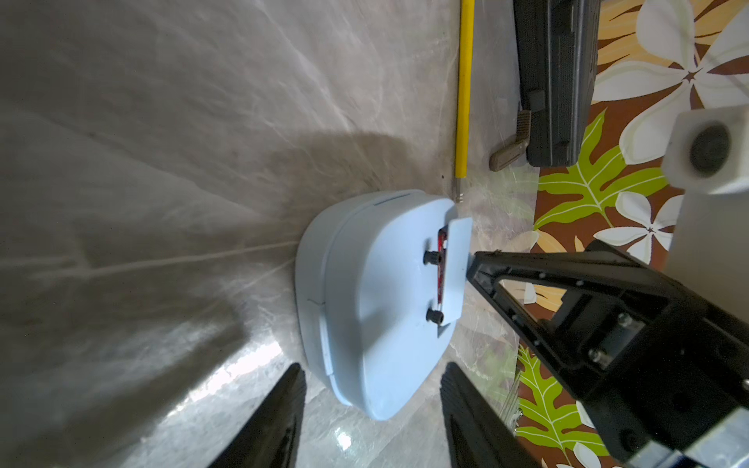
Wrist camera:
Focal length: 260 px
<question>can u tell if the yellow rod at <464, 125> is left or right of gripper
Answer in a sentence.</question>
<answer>To grasp the yellow rod at <464, 125>, the jaws have to slide right.</answer>
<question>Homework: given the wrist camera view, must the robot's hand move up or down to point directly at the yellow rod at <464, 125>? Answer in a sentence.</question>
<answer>To aim directly at the yellow rod at <464, 125>, the end effector must shift, in its own camera frame, up.</answer>
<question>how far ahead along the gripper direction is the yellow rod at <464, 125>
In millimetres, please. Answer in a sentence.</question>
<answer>The forward distance from the fingertips along the approach axis to the yellow rod at <464, 125> is 162 mm.</answer>
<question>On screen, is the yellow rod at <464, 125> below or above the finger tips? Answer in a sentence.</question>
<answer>In the photo, the yellow rod at <464, 125> is above the finger tips.</answer>
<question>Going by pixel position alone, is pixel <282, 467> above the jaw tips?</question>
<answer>No.</answer>
